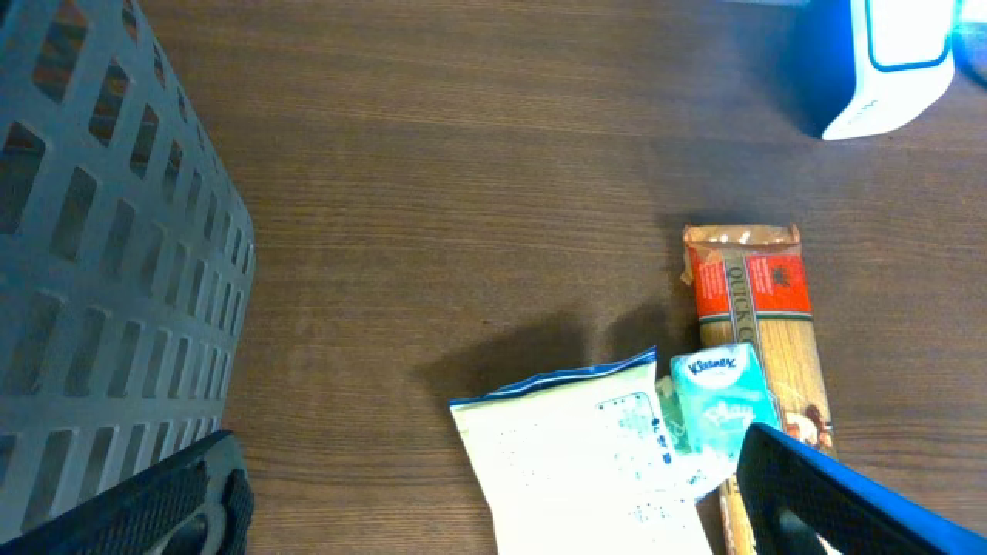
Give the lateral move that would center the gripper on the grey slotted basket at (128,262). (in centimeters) Left by 13.9 centimetres.
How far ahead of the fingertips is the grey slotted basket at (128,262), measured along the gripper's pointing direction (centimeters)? 10.1 centimetres.
